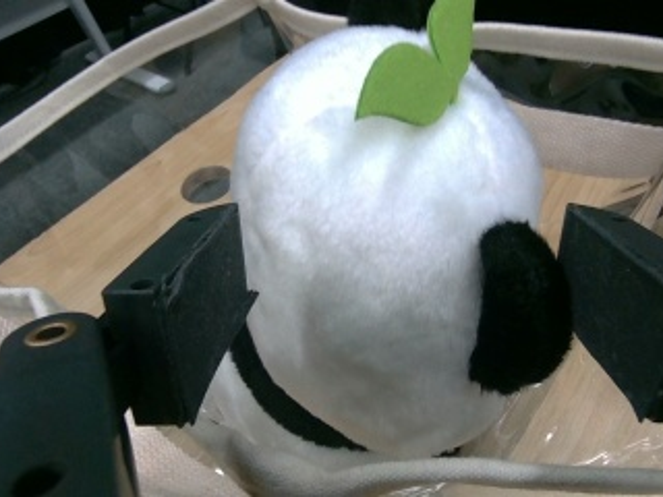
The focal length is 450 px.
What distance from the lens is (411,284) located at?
0.324ft

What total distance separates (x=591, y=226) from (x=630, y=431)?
233 mm

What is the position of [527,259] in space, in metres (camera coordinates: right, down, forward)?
(0.041, 0.002, 0.091)

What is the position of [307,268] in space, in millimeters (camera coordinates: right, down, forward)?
(-5, 5, 108)

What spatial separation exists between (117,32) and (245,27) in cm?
217.8

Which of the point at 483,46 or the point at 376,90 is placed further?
the point at 483,46

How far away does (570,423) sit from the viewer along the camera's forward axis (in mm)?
256

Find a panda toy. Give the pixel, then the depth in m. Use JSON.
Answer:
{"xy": [380, 257], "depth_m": 0.099}

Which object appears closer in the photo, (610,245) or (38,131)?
(610,245)

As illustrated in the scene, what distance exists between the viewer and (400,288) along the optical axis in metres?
0.099

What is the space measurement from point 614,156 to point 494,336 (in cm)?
12.3

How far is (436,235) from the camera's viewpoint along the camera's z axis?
0.320 feet

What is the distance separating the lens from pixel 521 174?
4.15 inches

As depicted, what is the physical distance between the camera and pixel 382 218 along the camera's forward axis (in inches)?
3.91

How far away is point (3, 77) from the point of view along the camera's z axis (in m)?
1.858

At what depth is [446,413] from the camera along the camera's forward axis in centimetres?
10.1

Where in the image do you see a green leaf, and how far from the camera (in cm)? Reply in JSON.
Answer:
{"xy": [415, 67], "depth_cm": 9.8}

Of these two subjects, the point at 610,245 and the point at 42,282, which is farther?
the point at 42,282

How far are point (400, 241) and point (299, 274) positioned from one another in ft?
0.088
